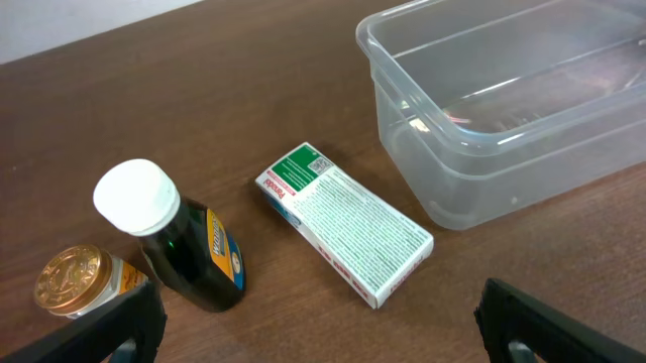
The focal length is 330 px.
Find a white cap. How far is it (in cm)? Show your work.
Pixel: (135, 191)
Edge pixels: (110, 170), (164, 225)
Size in pixels = sqrt((164 - 110)**2 + (225 - 170)**2) = 77 px
True size ~ 3.5 cm
Depth = focal length * true size / size in pixels = 330 * 3.5 / 77 = 15.0 cm
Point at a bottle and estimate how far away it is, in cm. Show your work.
Pixel: (192, 251)
Edge pixels: (147, 259), (206, 206)
Size in pixels = sqrt((206 - 147)**2 + (259 - 206)**2) = 79 px
True size ~ 4.1 cm
Depth = focal length * true size / size in pixels = 330 * 4.1 / 79 = 17.1 cm
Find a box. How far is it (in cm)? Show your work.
Pixel: (370, 242)
Edge pixels: (314, 246), (369, 191)
Size in pixels = sqrt((369 - 314)**2 + (246 - 191)**2) = 78 px
True size ~ 5.1 cm
Depth = focal length * true size / size in pixels = 330 * 5.1 / 78 = 21.6 cm
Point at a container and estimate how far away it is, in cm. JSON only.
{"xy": [86, 276], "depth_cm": 18.3}
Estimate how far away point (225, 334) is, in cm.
20.4
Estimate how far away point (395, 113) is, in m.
0.225
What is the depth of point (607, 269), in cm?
19.4
